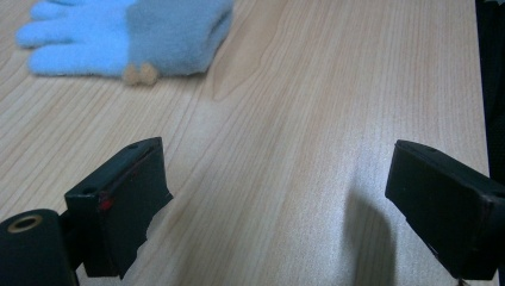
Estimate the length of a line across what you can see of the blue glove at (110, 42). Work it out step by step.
Real span: about 12.2 cm
Endpoints: (18, 42), (220, 42)
Span in pixels = 220 - 18 = 202 px
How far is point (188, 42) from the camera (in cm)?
12.9
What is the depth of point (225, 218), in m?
0.103
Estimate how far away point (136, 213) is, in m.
0.074
